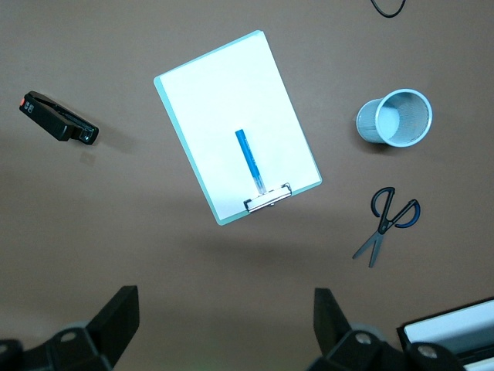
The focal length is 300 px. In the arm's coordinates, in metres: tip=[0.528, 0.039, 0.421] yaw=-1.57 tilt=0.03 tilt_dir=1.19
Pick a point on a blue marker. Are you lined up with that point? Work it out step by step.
Blue marker: at (241, 135)
Going straight down, the gripper lands at: (247, 194)
Error right in the picture ≈ -0.011 m
Error up in the picture ≈ 0.113 m
Picture right, in the arm's axes = (cos(yaw), sin(yaw)) = (cos(-1.57), sin(-1.57)) = (0.001, -1.000)
Picture up, in the arm's axes = (-sin(yaw), cos(yaw)) = (1.000, 0.001)
Move = error right × picture right + error up × picture up = -0.011 × (0.001, -1.000) + 0.113 × (1.000, 0.001) = (0.113, 0.011) m
Goal = tip + move = (0.528, 0.039) + (0.113, 0.011) = (0.641, 0.050) m
Distance to move = √(0.113² + 0.011²) = 0.114 m
Lined up (within 0.02 m)? 0.114 ≥ 0.02, so no
